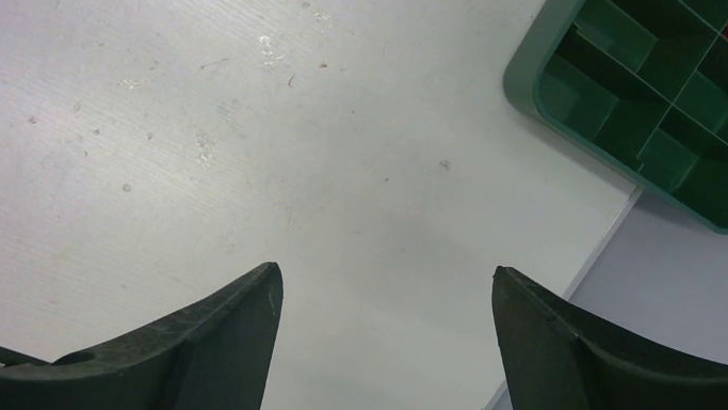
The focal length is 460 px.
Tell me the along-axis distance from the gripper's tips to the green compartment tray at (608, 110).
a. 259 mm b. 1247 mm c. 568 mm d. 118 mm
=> a. 259 mm
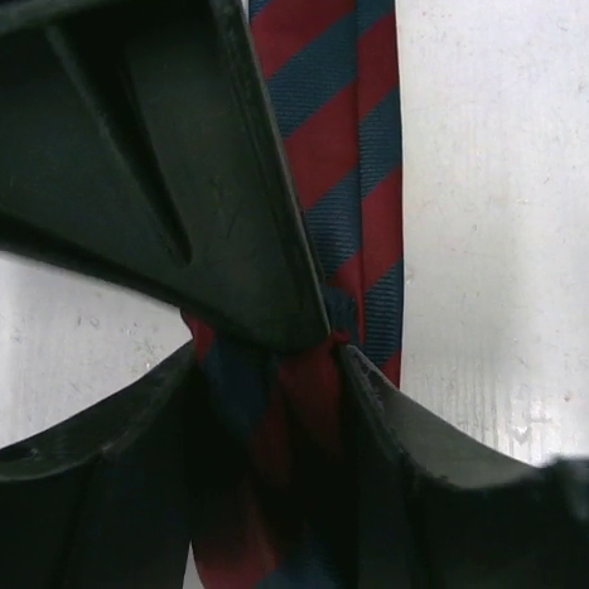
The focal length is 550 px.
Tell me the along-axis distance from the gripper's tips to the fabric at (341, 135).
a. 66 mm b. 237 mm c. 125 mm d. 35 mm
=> a. 66 mm
